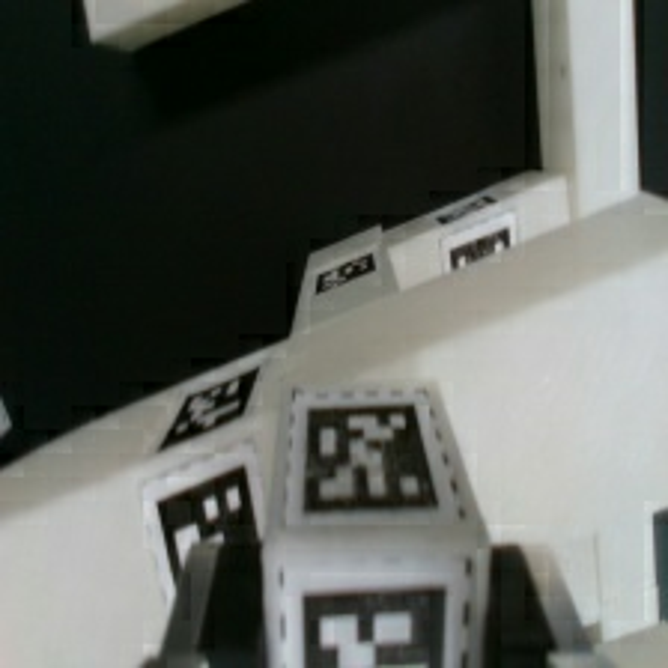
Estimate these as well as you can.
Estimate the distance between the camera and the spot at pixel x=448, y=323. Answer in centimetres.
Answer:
~9.7 cm.
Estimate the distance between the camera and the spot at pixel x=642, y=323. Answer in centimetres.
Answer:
~9.1 cm.
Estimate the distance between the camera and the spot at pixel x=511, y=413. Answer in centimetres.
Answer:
~9.5 cm.
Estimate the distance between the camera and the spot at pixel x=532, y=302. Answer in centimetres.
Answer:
~9.3 cm.
